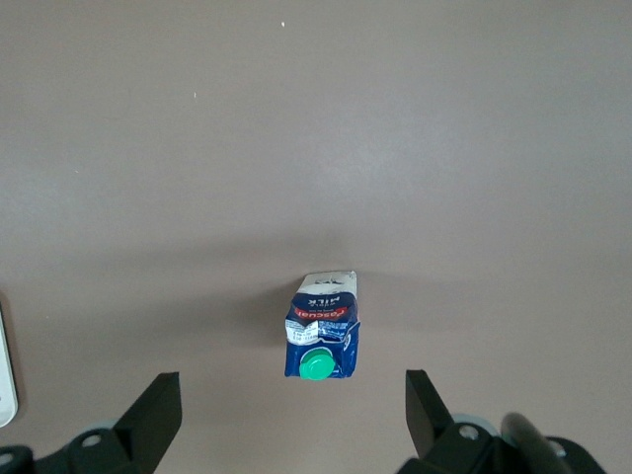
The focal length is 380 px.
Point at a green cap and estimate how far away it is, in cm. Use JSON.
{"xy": [317, 364], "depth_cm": 36.9}
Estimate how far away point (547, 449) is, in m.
0.09
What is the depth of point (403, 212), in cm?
55.4
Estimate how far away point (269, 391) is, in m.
0.59
